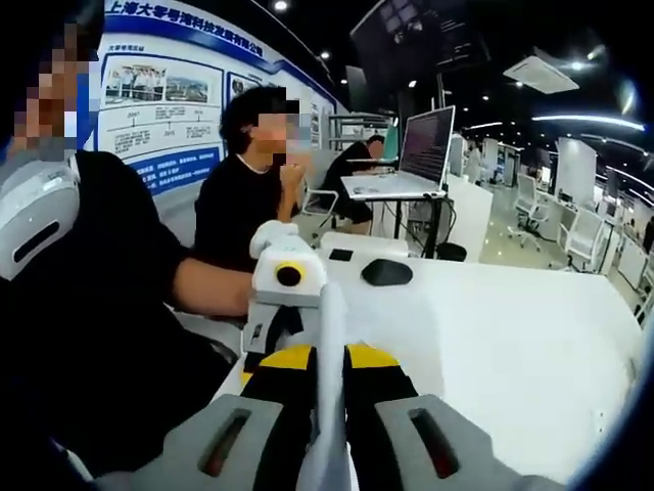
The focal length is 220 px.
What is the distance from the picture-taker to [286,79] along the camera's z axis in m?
2.347

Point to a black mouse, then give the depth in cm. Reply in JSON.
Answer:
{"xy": [386, 271], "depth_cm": 41.0}

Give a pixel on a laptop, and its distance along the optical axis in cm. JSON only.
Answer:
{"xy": [424, 147], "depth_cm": 57.7}

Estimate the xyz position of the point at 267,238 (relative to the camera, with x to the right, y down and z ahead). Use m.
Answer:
(-0.062, -0.010, 0.213)

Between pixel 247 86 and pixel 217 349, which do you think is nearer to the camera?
pixel 217 349

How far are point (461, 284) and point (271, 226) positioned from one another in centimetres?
38.4

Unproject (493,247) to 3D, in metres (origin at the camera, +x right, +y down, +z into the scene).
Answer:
(2.226, -0.017, 2.281)

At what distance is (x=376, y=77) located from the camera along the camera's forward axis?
66.1 cm

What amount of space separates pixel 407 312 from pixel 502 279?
0.938 ft

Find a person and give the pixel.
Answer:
(250, 194)

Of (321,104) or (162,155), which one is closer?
(162,155)

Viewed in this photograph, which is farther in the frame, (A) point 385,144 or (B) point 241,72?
(B) point 241,72

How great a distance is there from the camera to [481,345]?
0.239 meters

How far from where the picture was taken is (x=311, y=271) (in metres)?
0.194

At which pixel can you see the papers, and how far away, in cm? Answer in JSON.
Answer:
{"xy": [330, 347], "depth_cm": 9.7}

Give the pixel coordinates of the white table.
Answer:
(511,327)

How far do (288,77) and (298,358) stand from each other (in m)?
3.491

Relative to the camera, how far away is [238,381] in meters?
0.215

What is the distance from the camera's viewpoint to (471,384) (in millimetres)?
187

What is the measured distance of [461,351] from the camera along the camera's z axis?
0.238 metres

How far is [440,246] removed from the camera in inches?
62.82

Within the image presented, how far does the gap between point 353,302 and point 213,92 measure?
1959 mm
